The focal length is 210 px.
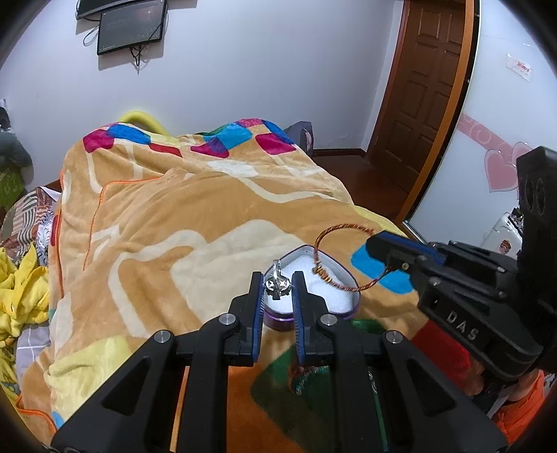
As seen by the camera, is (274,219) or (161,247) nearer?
(161,247)

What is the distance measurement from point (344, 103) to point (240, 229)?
1.838 m

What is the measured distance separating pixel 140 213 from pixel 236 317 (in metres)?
0.280

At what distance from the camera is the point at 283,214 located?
0.320 metres

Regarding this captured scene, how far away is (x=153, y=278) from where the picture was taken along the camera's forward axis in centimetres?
20.8

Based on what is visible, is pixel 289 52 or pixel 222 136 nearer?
pixel 222 136

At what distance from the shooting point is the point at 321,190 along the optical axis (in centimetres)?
53.4

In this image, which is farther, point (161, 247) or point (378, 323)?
point (161, 247)

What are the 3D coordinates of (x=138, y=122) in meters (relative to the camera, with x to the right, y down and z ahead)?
(-0.853, -0.624, 0.986)

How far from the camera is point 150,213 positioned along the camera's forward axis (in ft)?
0.892

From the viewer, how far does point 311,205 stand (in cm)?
35.0

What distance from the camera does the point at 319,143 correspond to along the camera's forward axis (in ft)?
6.020

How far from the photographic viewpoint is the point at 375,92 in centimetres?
166.0

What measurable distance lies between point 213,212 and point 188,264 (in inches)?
3.29

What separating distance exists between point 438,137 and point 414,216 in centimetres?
51.1

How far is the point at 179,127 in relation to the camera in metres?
1.182

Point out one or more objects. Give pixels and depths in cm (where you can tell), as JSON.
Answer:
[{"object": "heart-shaped tin", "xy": [348, 307], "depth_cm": 18.6}, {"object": "silver ring", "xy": [277, 284]}]

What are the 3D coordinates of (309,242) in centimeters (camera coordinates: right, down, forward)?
(4.1, 2.4, 28.7)
